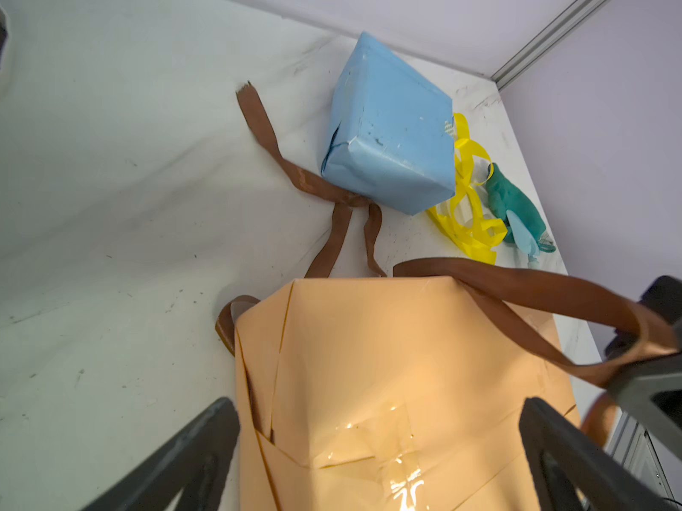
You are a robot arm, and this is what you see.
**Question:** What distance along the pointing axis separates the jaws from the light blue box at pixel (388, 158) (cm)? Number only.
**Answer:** 21.9

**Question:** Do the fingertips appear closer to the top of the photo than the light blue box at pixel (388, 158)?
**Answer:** no

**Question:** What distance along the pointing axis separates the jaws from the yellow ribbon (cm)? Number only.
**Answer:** 32.4

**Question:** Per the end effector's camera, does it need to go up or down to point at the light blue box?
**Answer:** up

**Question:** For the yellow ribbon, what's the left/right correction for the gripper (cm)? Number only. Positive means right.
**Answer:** 13.3

